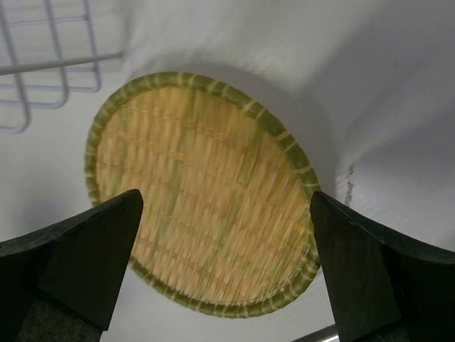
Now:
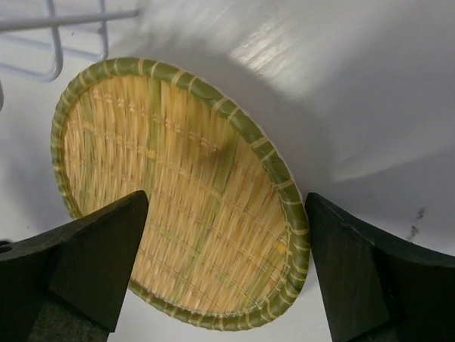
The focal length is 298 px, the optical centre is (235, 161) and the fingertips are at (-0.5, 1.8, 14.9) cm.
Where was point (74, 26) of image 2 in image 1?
[74, 68]
